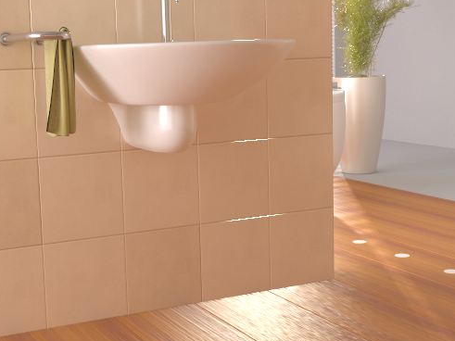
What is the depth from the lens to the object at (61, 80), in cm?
230.8
